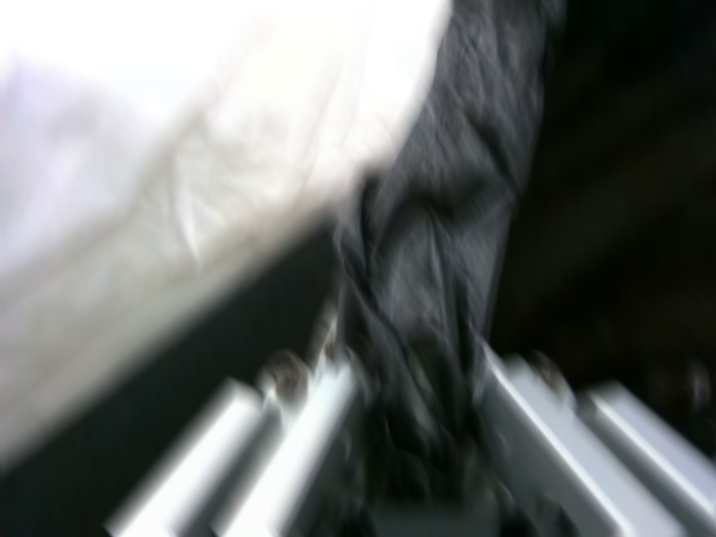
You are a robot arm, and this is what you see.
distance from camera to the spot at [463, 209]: 10.0 cm
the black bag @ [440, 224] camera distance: 10.0 cm
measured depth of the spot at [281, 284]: 43.9 cm
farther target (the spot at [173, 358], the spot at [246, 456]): the spot at [173, 358]
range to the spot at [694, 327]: 18.1 cm
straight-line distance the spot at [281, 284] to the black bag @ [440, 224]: 35.9 cm
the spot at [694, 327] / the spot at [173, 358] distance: 38.1 cm
